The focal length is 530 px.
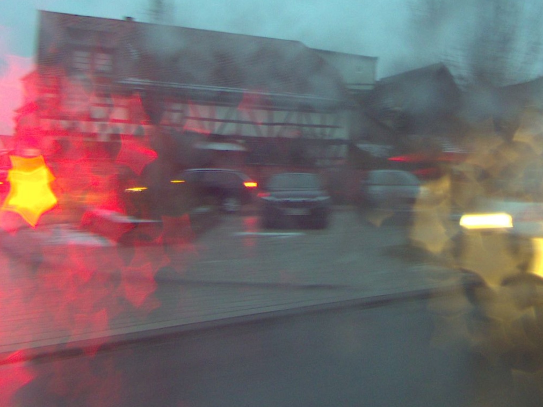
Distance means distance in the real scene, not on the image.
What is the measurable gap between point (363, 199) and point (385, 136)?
1714 centimetres

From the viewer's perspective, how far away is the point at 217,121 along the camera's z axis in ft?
101

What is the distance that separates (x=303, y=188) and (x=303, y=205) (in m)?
0.41

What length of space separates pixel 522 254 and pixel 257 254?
4097mm

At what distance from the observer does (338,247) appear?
9413 mm

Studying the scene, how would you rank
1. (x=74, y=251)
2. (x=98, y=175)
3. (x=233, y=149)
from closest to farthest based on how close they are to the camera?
1. (x=74, y=251)
2. (x=98, y=175)
3. (x=233, y=149)

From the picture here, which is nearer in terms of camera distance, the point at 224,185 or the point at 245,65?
the point at 224,185

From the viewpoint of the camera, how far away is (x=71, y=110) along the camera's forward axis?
11697mm

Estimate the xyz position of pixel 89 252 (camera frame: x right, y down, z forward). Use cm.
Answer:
(-287, 74, 840)

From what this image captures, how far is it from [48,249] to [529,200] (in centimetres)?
698

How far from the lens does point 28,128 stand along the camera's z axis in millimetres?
24558

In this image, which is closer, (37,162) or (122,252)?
(122,252)

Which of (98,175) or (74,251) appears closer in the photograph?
(74,251)

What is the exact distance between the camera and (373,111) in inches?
1357

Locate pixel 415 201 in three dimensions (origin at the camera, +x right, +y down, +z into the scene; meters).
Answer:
(3.90, -0.05, 14.34)

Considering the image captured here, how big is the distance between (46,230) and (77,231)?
29.2 inches

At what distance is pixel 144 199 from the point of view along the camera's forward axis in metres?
10.8

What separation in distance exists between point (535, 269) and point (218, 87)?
2663 cm

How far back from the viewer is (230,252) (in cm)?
872

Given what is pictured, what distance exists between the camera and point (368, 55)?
44.6 meters

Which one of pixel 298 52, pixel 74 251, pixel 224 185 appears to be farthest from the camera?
pixel 298 52

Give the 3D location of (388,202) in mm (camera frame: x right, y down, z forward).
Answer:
(3164, -50, 14434)

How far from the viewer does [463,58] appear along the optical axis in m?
9.69
